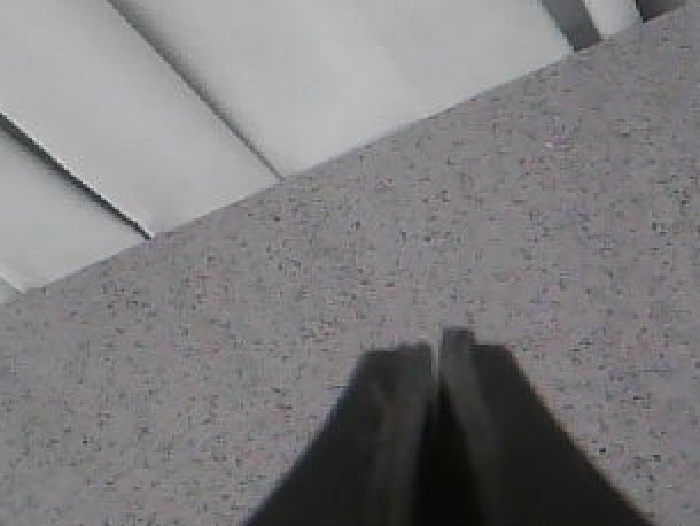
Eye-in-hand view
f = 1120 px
which nearer the surface at column 639, row 380 vs the surface at column 3, row 325:
the surface at column 639, row 380
estimated depth of the surface at column 120, row 63:
23 in
the surface at column 281, row 302 depth value:
25 in
the surface at column 51, row 113 observed depth:
23 in
the surface at column 627, row 175 depth (from camera):
23 in
measured depth of the surface at column 56, row 492:
25 in
